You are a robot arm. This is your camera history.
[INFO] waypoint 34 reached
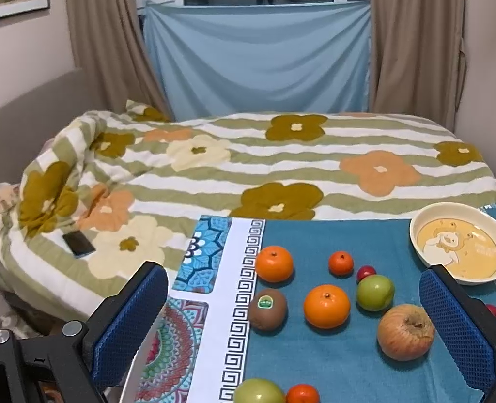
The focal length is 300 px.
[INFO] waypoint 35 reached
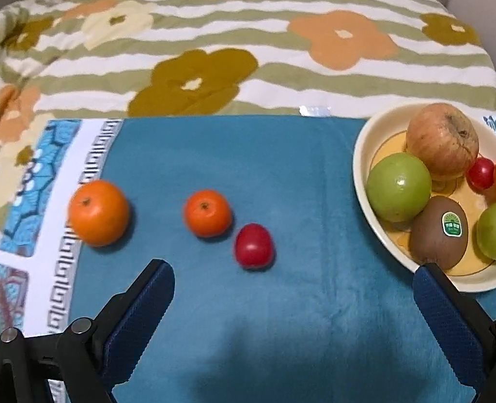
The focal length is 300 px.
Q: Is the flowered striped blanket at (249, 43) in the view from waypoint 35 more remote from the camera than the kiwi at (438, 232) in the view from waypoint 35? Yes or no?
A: Yes.
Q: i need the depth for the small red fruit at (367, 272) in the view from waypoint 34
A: Close to 0.402 m.
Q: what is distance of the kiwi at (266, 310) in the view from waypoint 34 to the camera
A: Approximately 0.362 m.
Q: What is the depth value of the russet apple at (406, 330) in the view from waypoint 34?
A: It's 0.278 m away.
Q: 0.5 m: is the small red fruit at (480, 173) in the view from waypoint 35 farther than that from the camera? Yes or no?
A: No.
